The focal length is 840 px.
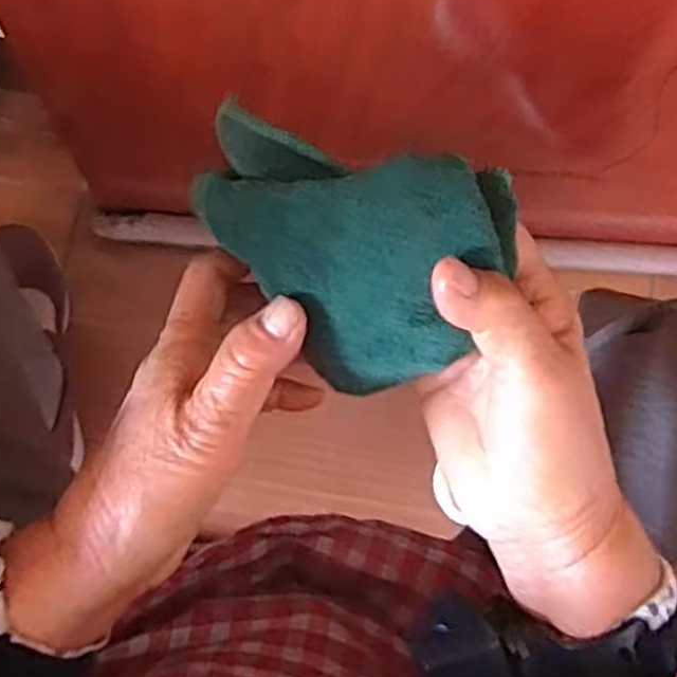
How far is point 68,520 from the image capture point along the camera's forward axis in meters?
0.32

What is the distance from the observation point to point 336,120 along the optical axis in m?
0.53

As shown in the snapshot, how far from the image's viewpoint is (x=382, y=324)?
0.31 m

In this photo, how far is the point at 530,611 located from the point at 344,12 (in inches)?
11.08

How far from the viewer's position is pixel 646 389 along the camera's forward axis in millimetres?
432

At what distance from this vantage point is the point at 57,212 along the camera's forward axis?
81.2 cm

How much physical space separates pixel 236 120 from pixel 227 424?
4.84 inches

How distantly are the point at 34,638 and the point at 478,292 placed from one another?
0.20 m

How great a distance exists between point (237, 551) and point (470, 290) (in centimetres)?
24.5

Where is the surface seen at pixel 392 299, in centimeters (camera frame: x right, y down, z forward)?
(2.0, -1.5, 30.5)

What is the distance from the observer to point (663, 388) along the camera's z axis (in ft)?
1.39

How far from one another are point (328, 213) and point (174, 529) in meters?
0.13

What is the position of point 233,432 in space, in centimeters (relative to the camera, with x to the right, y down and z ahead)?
(-3.9, 3.3, 32.0)

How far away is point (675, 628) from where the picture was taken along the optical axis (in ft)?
1.05

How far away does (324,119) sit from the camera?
0.53m

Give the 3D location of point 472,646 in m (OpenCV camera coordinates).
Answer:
(0.051, 0.115, 0.334)

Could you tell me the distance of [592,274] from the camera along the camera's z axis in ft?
3.02
